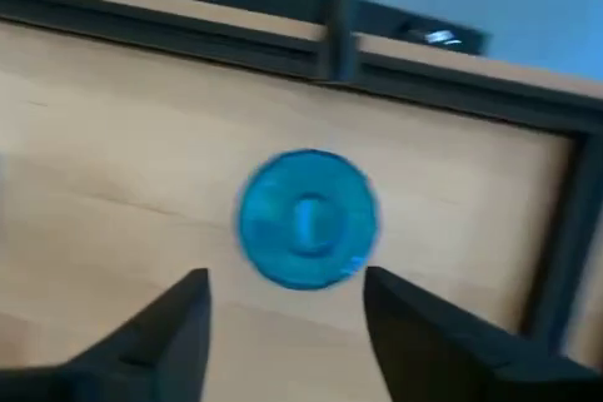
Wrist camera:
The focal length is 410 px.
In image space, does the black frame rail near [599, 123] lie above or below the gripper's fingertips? In the image, the black frame rail near [599, 123] is above the gripper's fingertips.
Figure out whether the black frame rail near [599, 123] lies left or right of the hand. Going by the photo, right.
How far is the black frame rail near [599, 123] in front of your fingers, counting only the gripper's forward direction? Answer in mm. Roughly 142 millimetres ahead of the tips.
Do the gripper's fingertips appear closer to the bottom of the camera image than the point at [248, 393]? No.
